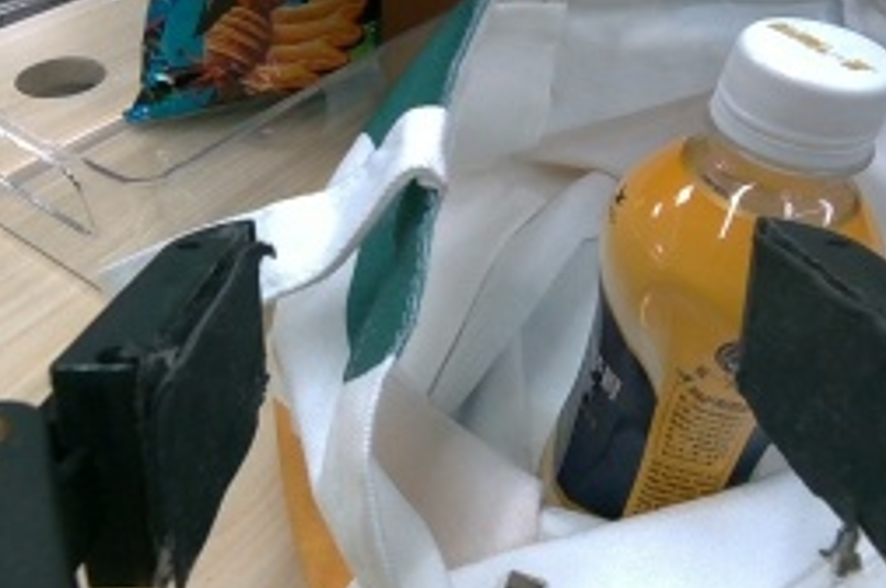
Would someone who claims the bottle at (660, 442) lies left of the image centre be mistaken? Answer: Yes.
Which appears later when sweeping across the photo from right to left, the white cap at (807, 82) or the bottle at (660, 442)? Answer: The bottle.
